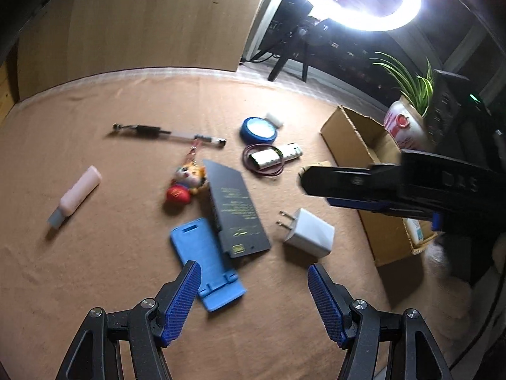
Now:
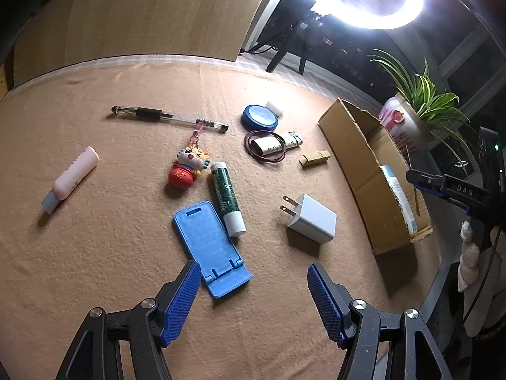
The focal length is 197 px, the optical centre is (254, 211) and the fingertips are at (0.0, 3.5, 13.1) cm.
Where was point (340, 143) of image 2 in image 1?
[342, 152]
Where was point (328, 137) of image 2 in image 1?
[330, 147]
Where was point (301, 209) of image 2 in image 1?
[297, 224]
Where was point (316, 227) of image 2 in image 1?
[312, 242]
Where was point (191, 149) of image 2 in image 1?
[188, 167]
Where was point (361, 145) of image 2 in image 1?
[363, 153]
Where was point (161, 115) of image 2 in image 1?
[160, 132]
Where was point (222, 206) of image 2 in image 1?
[217, 223]
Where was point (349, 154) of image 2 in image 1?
[351, 163]
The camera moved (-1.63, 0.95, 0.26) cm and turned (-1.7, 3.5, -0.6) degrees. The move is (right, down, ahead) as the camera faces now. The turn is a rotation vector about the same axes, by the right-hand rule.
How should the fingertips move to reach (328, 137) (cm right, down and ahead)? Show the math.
Match in image 1: (330, 147)
Lens distortion: too large to triangulate
Depth ≈ 30.5 cm
Right of the camera ≈ 12.6 cm
Down from the camera ≈ -12.8 cm
Offset = (right, down, depth) − fingertips = (12.6, -12.8, 30.5) − (0.0, 3.5, 13.1) = (12.6, -16.3, 17.4) cm
Between the fingers? no
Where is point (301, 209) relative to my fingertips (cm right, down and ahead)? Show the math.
Match in image 1: (297, 224)
Lens distortion: small
With the camera's turn undone = (297, 224) rotated by (1.7, -3.5, 0.6) degrees = (284, 218)
Disparity in x = 284 − 301 = -17 px
Pixels from centre = 284 − 254 = 30 px
Depth = (focal length × move right − pixels from centre × move ahead) ÷ disparity = (197 × (-1.63) − 30 × 0.26) ÷ (-17) = (-321.11 − 7.8) ÷ (-17) = -328.91 ÷ (-17) = 19.3 cm
Right of the camera = (x − centre x) × depth ÷ focal length = (301 − 254) × 19.3 ÷ 197 = 4.6 cm
Down from the camera = (y − centre y) × depth ÷ focal length = (209 − 211) × 19.3 ÷ 197 = -0.2 cm
Offset = (right, down, depth) − fingertips = (4.6, -0.2, 19.3) − (0.0, 3.5, 13.1) = (4.6, -3.7, 6.2) cm
Between the fingers? no
